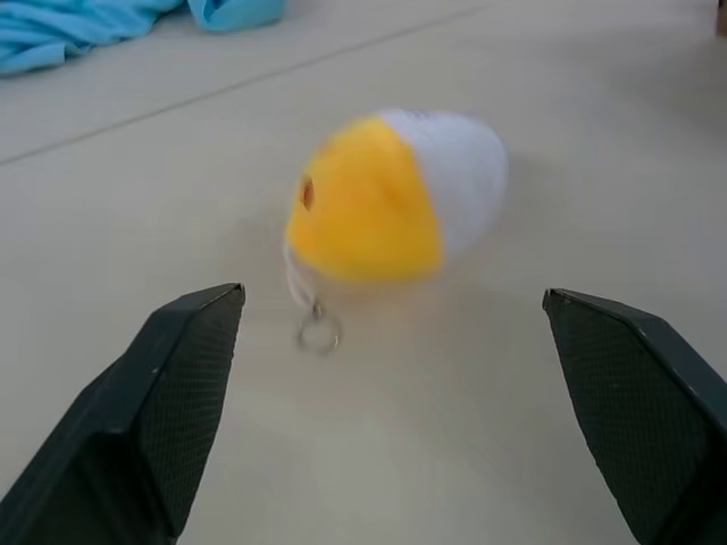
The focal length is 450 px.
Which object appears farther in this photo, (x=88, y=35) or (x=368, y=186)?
(x=88, y=35)

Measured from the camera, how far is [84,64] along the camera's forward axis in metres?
0.420

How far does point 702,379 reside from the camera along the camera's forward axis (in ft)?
0.206

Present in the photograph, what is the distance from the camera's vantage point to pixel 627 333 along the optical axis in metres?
0.073

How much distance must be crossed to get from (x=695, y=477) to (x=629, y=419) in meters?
0.013

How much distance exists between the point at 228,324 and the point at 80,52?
465 millimetres

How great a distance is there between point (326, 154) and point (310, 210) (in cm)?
2.2

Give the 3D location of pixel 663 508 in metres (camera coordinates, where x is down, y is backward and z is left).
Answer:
(0.034, -0.065, -0.044)

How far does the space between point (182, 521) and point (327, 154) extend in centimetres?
12.8

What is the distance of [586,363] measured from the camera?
0.087 meters

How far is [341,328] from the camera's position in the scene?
0.183 metres

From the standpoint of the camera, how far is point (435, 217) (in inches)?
6.27

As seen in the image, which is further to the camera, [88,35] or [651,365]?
[88,35]

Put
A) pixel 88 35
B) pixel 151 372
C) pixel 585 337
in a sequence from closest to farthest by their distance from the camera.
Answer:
pixel 151 372, pixel 585 337, pixel 88 35

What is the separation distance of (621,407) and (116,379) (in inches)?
3.11

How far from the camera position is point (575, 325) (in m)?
0.092

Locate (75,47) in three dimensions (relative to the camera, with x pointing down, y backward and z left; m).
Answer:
(-0.209, -0.405, 0.264)

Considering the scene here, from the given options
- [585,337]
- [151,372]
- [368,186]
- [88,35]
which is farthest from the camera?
[88,35]

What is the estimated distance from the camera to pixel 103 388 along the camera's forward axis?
0.200 ft

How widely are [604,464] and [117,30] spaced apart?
0.499 meters

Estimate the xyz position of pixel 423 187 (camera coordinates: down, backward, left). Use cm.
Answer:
(-3.0, -15.4, -2.1)

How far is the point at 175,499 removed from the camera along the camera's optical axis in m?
0.067
